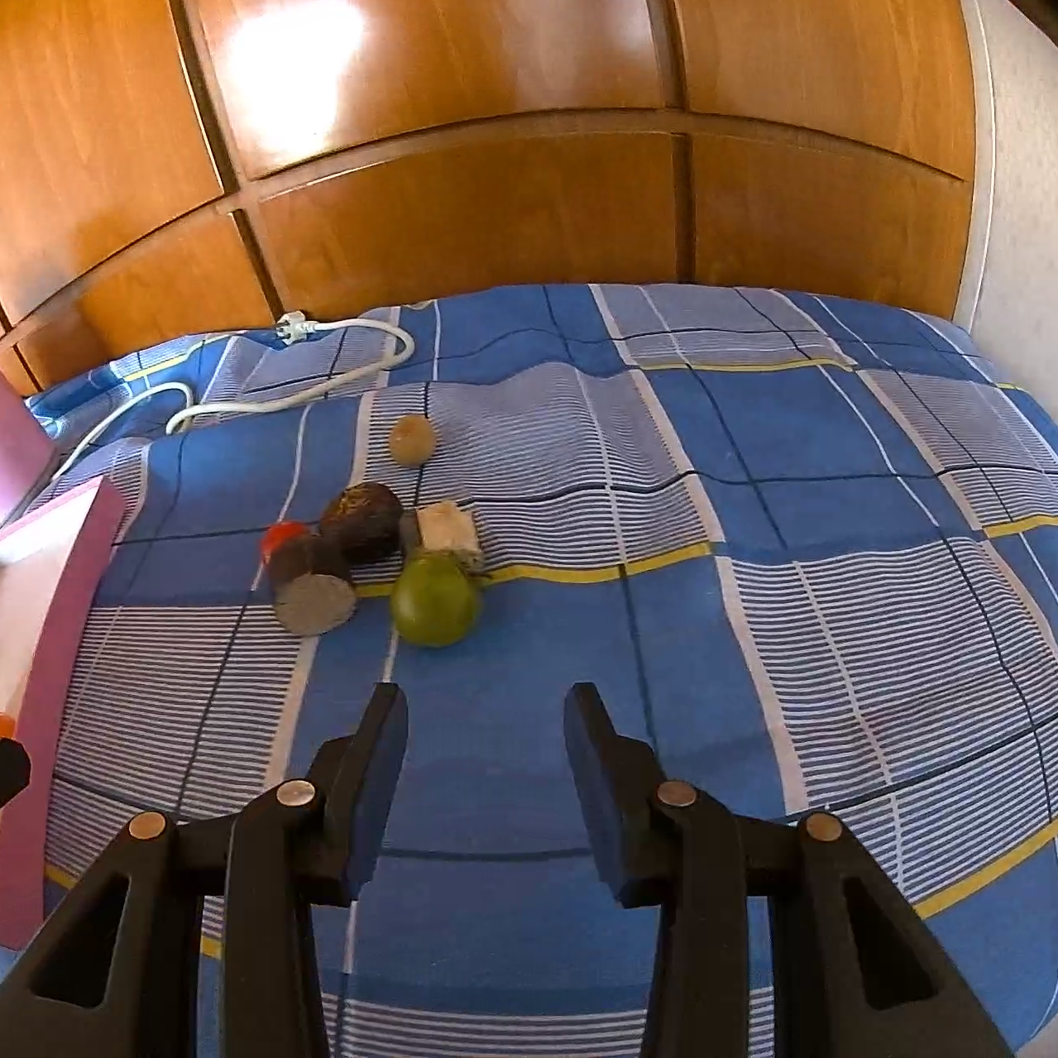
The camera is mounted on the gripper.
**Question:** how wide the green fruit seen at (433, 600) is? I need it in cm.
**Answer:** 3.2cm

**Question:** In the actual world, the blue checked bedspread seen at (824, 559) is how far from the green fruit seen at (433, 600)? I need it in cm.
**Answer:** 16.4cm

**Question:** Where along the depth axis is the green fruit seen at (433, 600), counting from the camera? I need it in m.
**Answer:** 0.177m

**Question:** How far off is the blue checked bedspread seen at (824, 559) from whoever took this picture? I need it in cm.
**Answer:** 18.3cm

